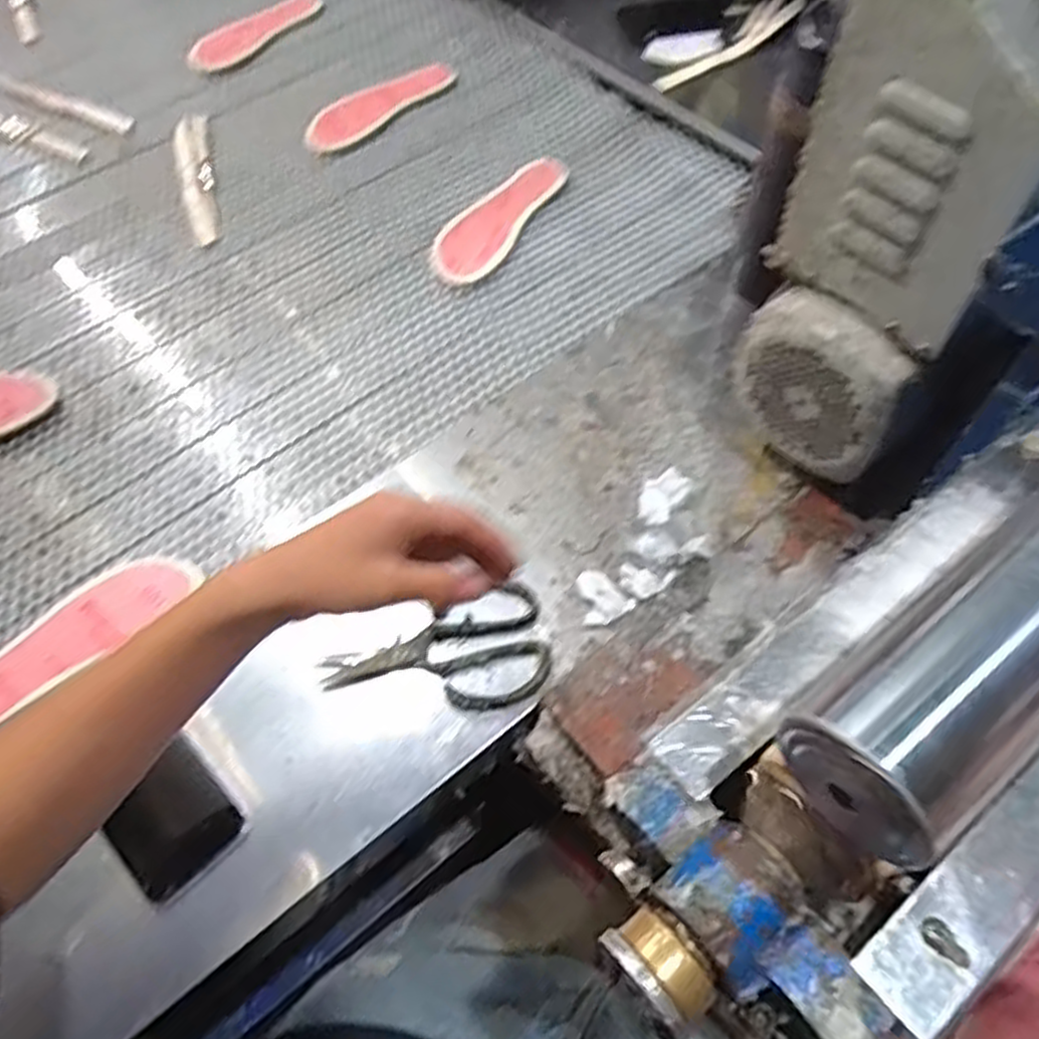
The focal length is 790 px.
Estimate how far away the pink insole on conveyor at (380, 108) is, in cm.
102.0
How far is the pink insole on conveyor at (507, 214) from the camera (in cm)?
91.4
